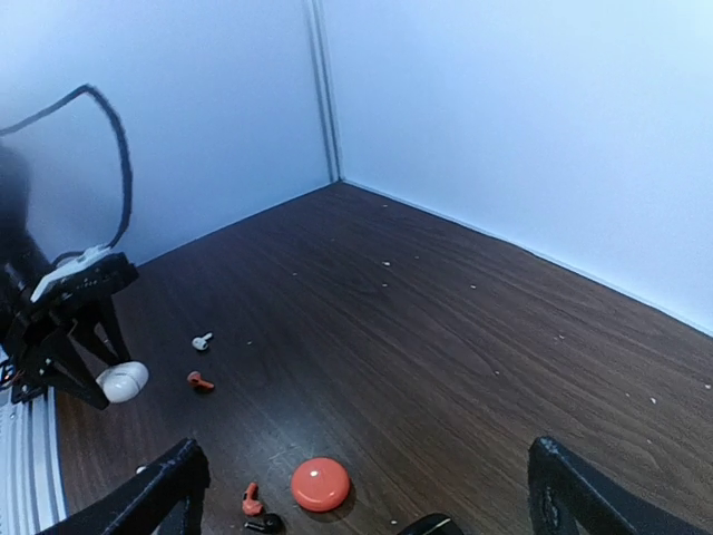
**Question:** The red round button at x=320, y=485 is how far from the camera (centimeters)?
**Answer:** approximately 27.0 cm

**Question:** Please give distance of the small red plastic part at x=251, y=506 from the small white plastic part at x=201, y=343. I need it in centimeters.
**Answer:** approximately 23.7 cm

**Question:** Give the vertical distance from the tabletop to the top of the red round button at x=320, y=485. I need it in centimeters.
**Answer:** approximately 2.0 cm

